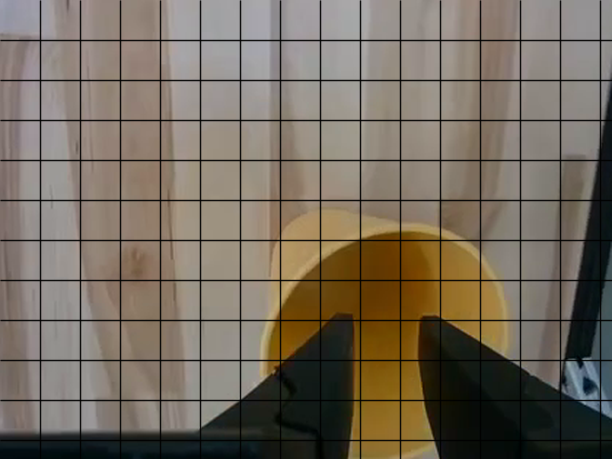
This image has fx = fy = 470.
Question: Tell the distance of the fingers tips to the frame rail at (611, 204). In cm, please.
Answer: 23.5

